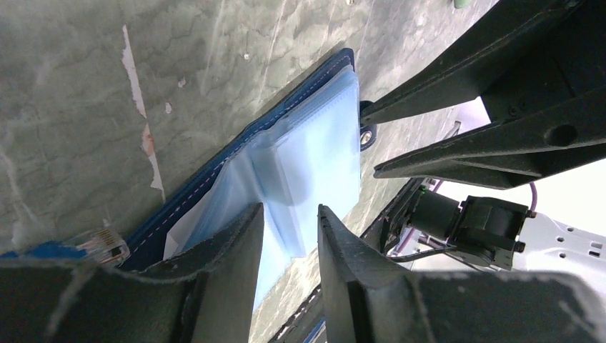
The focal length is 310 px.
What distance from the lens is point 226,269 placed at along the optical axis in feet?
0.261

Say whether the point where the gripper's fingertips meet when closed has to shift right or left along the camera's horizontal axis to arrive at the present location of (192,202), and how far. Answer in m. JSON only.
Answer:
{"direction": "left", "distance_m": 0.035}

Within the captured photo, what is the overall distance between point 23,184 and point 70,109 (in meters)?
0.021

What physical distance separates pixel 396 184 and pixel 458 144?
243mm

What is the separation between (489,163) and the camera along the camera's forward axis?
15.0 centimetres

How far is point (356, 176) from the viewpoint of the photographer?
0.202 meters

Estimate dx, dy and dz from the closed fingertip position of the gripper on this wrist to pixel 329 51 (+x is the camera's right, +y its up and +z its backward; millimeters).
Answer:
(20, 80, -9)

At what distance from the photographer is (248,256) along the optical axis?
11.0 centimetres

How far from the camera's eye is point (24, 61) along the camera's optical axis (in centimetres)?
6.6

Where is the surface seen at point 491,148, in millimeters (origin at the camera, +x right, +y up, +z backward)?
(81, 11, -132)

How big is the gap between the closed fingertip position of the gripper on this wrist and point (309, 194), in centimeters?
1.8

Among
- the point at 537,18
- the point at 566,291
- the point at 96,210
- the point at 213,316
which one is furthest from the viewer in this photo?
the point at 537,18

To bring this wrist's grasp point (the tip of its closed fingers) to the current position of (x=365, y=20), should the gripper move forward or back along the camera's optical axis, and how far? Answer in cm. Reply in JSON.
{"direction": "forward", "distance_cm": 2.8}

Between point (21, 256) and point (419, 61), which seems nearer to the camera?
point (21, 256)

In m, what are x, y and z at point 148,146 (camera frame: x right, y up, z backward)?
(-0.048, 0.009, -0.096)

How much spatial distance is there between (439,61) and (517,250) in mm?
320

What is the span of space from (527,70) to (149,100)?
0.171 metres

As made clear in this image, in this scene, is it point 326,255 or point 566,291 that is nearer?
point 566,291

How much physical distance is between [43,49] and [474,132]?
0.497 feet

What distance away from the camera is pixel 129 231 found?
10.1cm

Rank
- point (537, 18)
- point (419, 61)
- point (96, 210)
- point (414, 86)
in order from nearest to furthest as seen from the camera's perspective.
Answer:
point (96, 210)
point (537, 18)
point (414, 86)
point (419, 61)

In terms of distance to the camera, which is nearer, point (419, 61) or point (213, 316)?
point (213, 316)

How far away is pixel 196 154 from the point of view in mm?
112

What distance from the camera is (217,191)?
0.404 ft

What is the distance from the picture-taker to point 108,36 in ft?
0.251

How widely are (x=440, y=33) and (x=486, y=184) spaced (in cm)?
20.6

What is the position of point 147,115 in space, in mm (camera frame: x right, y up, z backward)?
(-46, 17, -92)
